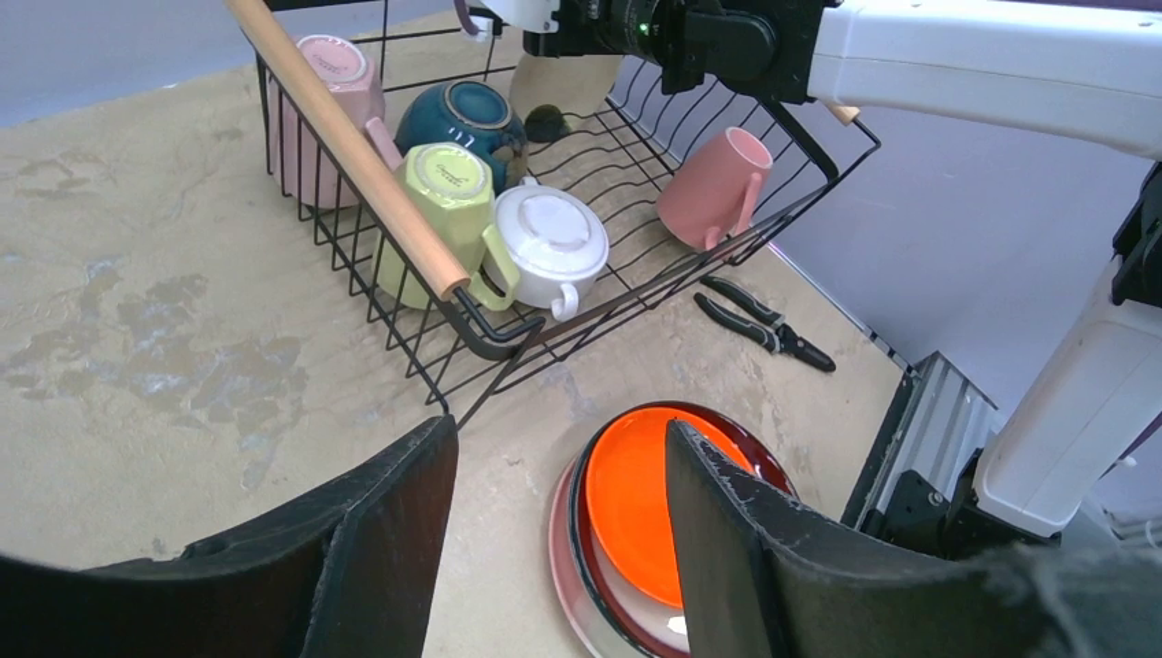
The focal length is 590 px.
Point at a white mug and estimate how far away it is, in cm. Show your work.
Pixel: (550, 226)
Endpoints: (517, 301), (568, 194)
Size in the image = sqrt((568 - 517)^2 + (301 - 194)^2) = 119 px
Real size: about 10.6 cm
Depth = focal length * real size / size in the image = 590 * 10.6 / 119 = 52.6 cm
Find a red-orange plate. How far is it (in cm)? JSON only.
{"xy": [626, 462], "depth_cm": 45.2}
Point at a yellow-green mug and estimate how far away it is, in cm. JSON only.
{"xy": [441, 174], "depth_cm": 40.0}
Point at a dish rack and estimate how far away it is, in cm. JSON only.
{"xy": [631, 136], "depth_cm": 72.7}
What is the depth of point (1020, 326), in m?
0.659
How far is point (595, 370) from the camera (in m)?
0.533
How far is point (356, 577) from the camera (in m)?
0.084
